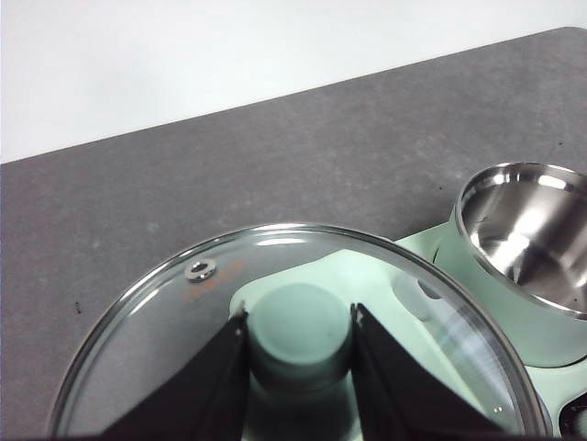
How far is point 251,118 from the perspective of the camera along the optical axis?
661 mm

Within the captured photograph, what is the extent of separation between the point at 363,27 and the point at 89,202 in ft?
1.63

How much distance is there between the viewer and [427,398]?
0.245 feet

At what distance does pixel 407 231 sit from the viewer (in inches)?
20.17

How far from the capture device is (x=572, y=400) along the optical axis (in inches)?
12.79

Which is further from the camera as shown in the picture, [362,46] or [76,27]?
[362,46]

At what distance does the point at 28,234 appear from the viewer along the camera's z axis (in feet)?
1.62

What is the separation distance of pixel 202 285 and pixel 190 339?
2.3cm

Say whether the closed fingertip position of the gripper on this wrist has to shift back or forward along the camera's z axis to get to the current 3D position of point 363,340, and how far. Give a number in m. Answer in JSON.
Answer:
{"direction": "back", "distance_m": 0.027}

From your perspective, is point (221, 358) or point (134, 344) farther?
point (134, 344)

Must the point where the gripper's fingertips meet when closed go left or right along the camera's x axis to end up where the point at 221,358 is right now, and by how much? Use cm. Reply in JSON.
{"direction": "left", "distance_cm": 1.8}

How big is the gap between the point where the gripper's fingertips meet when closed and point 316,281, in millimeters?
56

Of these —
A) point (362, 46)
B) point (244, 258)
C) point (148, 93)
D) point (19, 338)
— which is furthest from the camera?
point (362, 46)

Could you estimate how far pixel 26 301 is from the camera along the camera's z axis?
43.6cm

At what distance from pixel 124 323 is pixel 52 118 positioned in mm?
519

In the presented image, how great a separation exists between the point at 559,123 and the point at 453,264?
0.47 metres

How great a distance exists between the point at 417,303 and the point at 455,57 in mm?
758

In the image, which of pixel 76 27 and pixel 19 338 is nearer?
pixel 19 338

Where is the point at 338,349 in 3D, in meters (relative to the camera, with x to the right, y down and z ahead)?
(0.010, 0.032, 0.105)

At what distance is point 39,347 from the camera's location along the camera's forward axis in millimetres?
403

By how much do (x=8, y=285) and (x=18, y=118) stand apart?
23.3cm

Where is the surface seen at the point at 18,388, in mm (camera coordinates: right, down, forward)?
(-255, 151, 377)

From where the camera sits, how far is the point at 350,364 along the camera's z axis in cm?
10.2

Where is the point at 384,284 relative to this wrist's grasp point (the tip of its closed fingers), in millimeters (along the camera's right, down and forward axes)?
(35, -2, 56)

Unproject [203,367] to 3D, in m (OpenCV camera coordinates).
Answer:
(-0.020, 0.030, 0.087)

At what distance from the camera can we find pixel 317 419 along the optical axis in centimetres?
11.4

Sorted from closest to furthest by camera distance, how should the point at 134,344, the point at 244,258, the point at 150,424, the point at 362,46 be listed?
the point at 150,424
the point at 134,344
the point at 244,258
the point at 362,46
